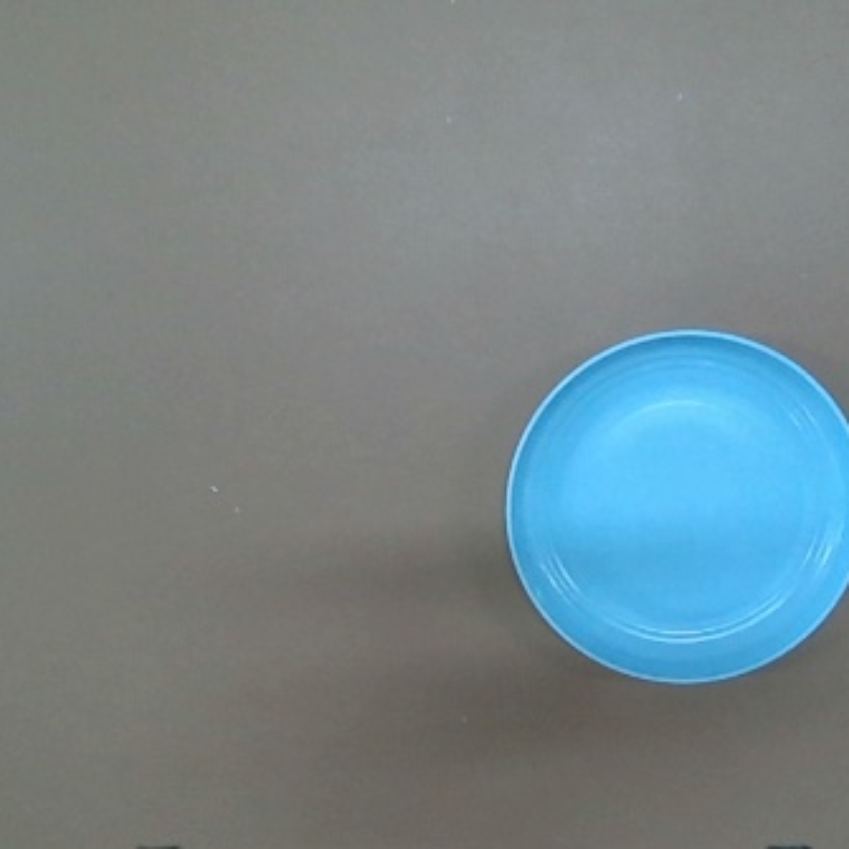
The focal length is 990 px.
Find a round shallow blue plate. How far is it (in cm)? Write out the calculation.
Position in the image: (688, 510)
Endpoints: (560, 634), (813, 381)
Size in pixels = sqrt((813 - 560)^2 + (634 - 381)^2) = 358 px
True size ≈ 19.6 cm
Depth = focal length * true size / size in pixels = 990 * 19.6 / 358 = 54.2 cm
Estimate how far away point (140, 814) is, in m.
0.614
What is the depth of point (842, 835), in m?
0.593
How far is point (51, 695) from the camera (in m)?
0.603
